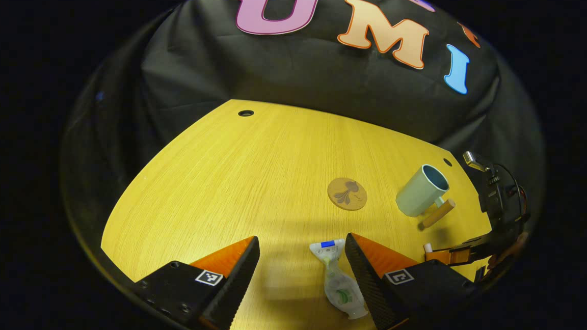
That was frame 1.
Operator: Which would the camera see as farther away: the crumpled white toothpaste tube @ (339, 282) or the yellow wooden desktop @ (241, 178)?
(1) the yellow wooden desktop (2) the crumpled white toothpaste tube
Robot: 1
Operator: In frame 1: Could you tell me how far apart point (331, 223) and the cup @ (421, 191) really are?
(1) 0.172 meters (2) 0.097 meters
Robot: 1
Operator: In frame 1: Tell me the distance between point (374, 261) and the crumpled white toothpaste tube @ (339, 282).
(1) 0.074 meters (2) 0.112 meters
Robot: 2
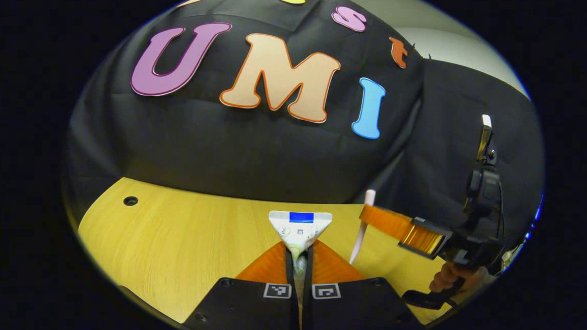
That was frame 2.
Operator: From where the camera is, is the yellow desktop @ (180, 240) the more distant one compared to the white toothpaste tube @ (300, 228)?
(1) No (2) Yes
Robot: 2
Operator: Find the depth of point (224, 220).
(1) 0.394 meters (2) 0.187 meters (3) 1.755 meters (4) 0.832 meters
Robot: 1
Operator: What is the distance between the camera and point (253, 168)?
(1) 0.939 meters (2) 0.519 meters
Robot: 2
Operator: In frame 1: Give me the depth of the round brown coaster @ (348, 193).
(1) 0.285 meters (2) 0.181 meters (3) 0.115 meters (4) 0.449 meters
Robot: 1
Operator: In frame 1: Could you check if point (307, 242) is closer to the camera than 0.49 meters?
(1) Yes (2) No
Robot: 1
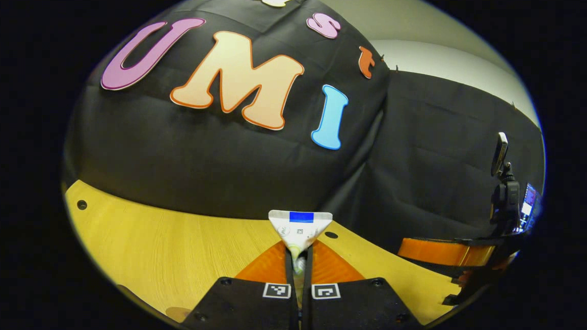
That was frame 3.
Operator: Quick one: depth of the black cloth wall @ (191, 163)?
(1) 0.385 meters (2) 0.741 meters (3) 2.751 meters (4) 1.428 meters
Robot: 1
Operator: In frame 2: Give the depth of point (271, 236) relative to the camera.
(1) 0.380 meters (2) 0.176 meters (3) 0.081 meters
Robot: 1
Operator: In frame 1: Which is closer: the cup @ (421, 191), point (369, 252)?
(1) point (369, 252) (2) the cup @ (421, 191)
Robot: 1
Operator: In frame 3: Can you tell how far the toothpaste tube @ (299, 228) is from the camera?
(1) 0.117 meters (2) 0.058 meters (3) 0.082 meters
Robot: 1
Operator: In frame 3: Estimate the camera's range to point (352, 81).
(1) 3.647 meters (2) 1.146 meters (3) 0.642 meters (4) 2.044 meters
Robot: 3
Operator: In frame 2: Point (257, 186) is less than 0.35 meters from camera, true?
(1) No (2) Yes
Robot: 1
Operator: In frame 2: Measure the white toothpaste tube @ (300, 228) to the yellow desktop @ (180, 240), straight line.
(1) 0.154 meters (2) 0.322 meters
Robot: 2
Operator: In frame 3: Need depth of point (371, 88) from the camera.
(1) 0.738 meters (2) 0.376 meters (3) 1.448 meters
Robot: 1
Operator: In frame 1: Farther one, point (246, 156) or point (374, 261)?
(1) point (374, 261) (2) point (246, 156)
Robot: 2
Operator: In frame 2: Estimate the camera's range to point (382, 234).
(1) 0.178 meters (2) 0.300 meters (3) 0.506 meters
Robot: 3
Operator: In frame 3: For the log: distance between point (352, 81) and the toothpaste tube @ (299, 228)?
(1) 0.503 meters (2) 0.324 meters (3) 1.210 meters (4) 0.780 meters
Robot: 4
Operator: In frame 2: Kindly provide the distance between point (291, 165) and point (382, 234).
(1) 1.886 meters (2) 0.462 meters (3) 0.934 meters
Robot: 2
